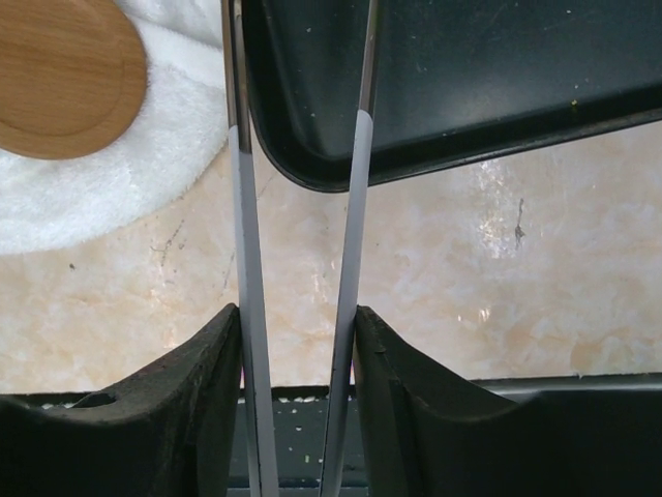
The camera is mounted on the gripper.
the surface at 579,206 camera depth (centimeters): 23.6
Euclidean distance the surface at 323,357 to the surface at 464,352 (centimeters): 8.2
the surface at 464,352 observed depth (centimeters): 25.9
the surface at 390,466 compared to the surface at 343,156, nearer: surface at 390,466
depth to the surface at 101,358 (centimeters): 28.4
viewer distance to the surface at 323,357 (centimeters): 26.8
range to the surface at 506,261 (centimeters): 24.6
